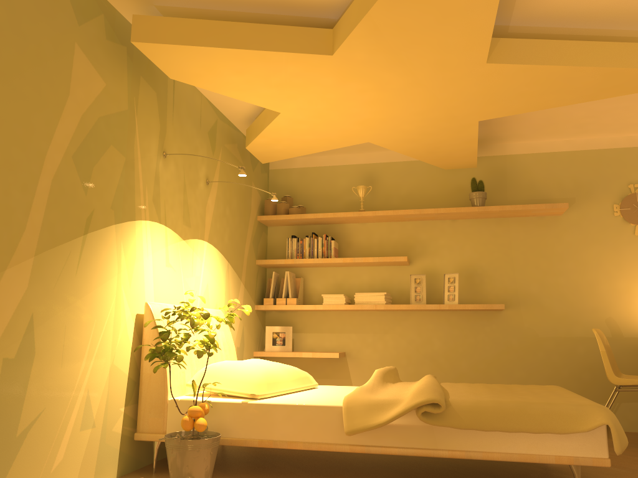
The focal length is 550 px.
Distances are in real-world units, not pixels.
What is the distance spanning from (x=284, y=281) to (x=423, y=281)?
1207mm

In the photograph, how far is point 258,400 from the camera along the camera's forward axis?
2844mm

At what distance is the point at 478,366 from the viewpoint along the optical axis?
15.1 feet

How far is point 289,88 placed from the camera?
326cm

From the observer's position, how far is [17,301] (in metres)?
2.18

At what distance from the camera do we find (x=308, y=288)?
506 cm

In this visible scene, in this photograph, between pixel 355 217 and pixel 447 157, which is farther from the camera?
pixel 355 217

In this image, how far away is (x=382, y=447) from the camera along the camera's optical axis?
8.51 ft

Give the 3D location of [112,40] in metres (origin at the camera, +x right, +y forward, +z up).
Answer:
(-1.07, 2.86, 1.03)

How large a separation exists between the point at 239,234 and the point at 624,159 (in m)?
3.28

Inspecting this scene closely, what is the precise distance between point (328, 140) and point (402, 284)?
1.52m

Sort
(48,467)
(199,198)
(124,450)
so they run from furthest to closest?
1. (199,198)
2. (124,450)
3. (48,467)

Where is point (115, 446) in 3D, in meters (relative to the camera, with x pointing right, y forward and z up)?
(-1.02, 2.78, -1.05)

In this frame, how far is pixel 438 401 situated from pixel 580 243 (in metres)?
2.80

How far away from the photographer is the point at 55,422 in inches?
93.0

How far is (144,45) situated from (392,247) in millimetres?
2853

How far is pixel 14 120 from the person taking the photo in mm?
2191

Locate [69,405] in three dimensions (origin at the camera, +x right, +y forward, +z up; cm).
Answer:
(-111, 245, -74)

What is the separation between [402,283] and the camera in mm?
4878

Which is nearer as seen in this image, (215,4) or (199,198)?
(215,4)

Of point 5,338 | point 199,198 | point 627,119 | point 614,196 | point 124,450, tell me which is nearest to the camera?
point 5,338

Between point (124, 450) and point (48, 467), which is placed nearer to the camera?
point (48, 467)

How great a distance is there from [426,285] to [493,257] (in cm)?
61
